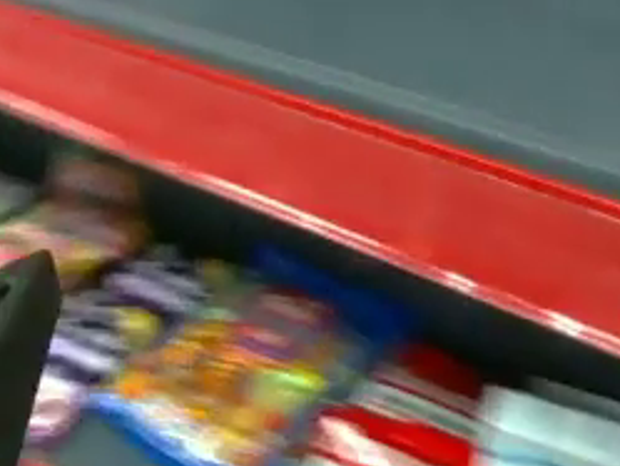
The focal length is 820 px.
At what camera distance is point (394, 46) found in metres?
0.30

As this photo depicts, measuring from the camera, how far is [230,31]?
0.991 ft

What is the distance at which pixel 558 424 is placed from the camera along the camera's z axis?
23.80 inches

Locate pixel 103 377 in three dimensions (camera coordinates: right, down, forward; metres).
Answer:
(-0.178, 0.126, 0.711)

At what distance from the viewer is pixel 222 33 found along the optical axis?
0.982 feet

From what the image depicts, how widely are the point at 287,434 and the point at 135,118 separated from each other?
39.3 cm

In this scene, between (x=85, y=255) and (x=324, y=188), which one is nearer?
(x=324, y=188)

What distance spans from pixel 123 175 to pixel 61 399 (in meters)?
0.29

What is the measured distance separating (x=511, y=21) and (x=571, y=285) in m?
0.13

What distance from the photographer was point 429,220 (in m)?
0.25

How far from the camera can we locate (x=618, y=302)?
0.736 feet

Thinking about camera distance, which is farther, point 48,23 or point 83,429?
point 83,429

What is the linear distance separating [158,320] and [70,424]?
0.13 meters

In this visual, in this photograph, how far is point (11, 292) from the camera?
0.11 m

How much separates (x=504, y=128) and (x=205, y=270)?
0.59m

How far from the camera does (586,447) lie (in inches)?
23.42

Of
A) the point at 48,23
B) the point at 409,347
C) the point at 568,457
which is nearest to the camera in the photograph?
the point at 48,23

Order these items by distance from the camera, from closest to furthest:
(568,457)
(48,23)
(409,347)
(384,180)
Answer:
(384,180) < (48,23) < (568,457) < (409,347)

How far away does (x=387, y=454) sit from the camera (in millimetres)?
601

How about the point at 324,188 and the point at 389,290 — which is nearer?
the point at 324,188

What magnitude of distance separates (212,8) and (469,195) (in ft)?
0.44

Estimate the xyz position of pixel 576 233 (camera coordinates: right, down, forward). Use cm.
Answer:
(7.4, 0.0, 22.8)

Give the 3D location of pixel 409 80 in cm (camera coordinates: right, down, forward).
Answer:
(3.3, -4.9, 27.5)
